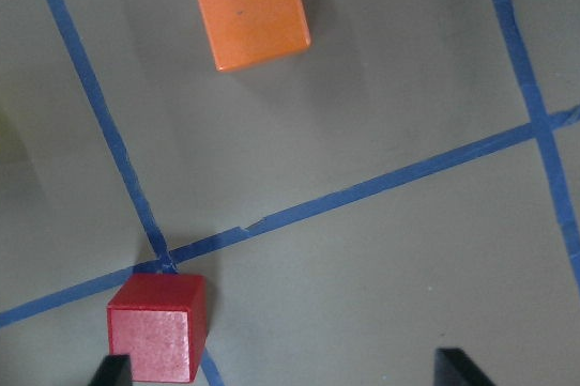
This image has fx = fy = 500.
How far in front of the tool tip does the red block sit along the approach axis, ignoring sideways offset?
(A) 3 centimetres
(B) 5 centimetres
(C) 12 centimetres
(D) 8 centimetres
-> (C) 12 centimetres
Would the gripper have to move left or right to meet the red block?
(A) right
(B) left
-> (B) left
